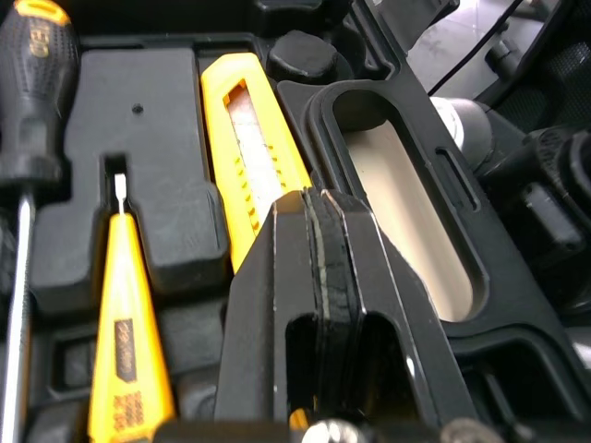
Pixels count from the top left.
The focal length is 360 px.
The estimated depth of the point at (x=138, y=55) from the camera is 13.6 centimetres.
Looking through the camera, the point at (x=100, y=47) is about 14.6 centimetres away.
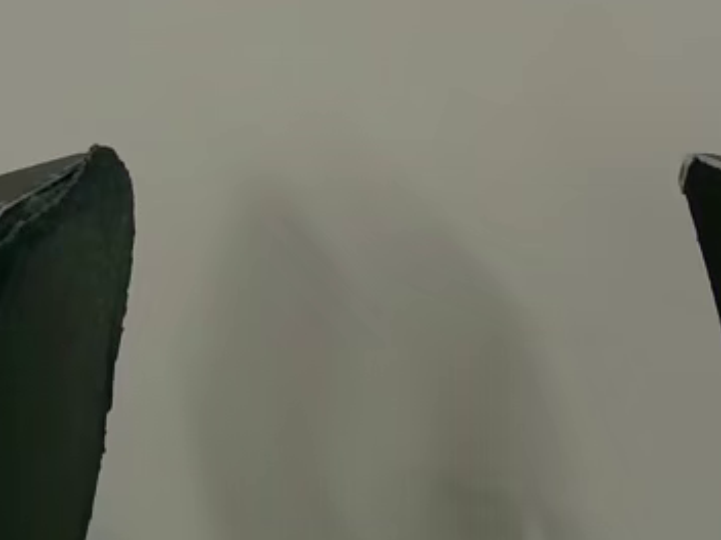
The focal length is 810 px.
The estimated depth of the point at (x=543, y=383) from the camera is 12.7 centimetres.
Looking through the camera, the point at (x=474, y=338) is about 13.3 centimetres away.
